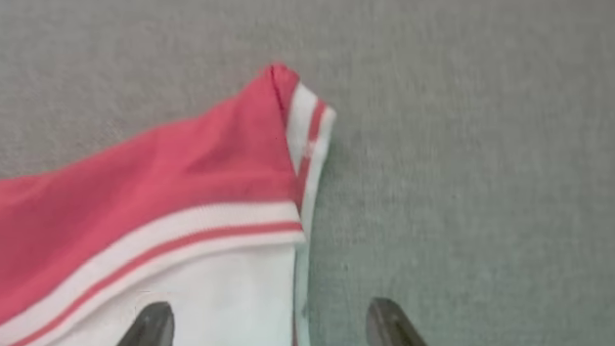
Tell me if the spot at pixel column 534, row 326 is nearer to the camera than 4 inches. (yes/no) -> no
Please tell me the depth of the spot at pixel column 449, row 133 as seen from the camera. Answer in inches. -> Looks like 7.0 inches.
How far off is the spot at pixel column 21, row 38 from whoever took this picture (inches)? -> I'd estimate 8.2 inches.
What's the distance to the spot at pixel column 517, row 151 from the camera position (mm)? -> 174 millimeters, roughly.
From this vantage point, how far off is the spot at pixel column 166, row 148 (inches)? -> 6.8 inches.
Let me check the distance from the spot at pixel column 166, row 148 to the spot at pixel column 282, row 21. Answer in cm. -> About 6.8 centimeters.
